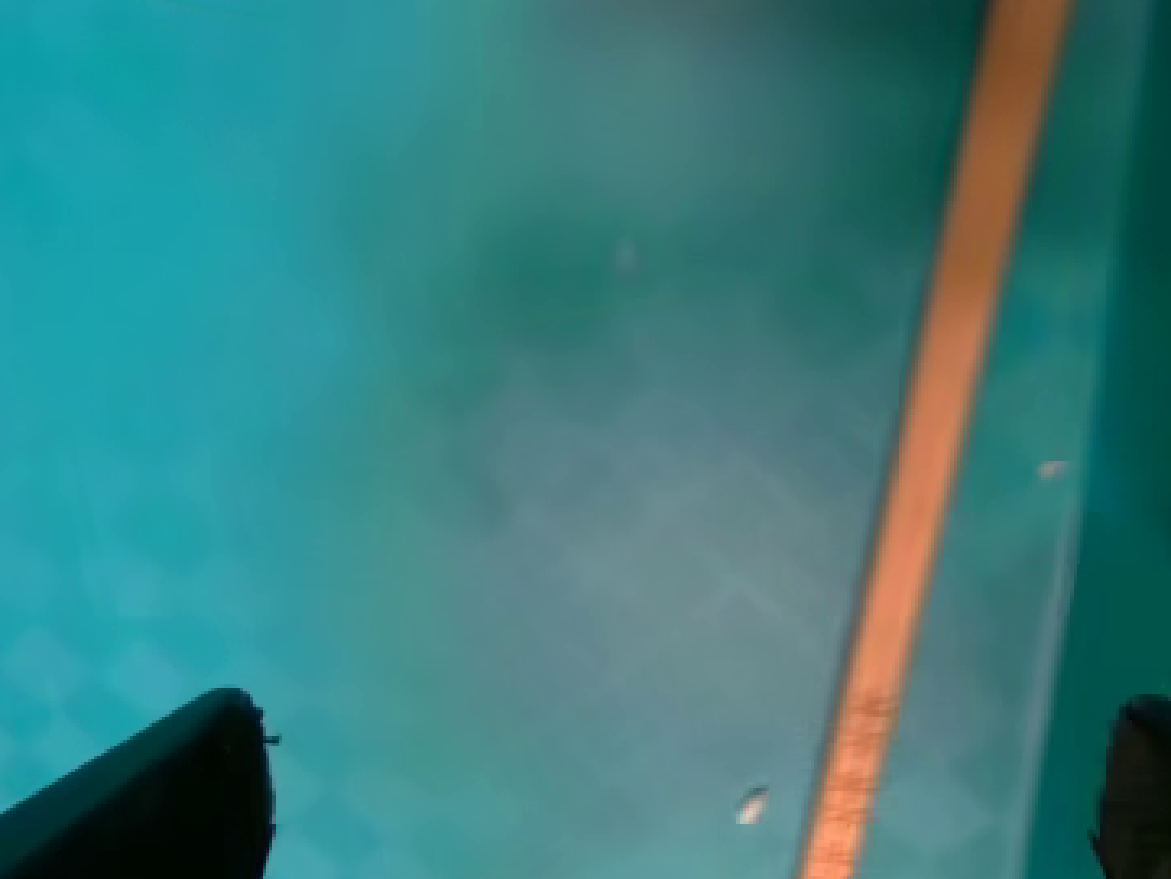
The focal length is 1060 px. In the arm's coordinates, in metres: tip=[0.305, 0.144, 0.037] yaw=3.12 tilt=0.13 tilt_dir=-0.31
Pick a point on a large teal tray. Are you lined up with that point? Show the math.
Large teal tray: pixel (306, 147)
Where the gripper would land: (722, 525)
Offset right in the image ≈ -0.049 m
Offset up in the image ≈ 0.045 m
Image right, in the arm's axes = (cos(yaw), sin(yaw)) = (cos(3.12), sin(3.12)) = (-1.000, 0.022)
Image up, in the arm's axes = (-sin(yaw), cos(yaw)) = (-0.022, -1.000)
Move = offset right × image right + offset up × image up = -0.049 × (-1.000, 0.022) + 0.045 × (-0.022, -1.000) = (0.048, -0.046) m
Goal = tip + move = (0.305, 0.144) + (0.048, -0.046) = (0.353, 0.098) m
Distance to move = √(0.048² + (-0.046)²) = 0.066 m
Lined up (within 0.02 m)? 0.066 ≥ 0.02, so no
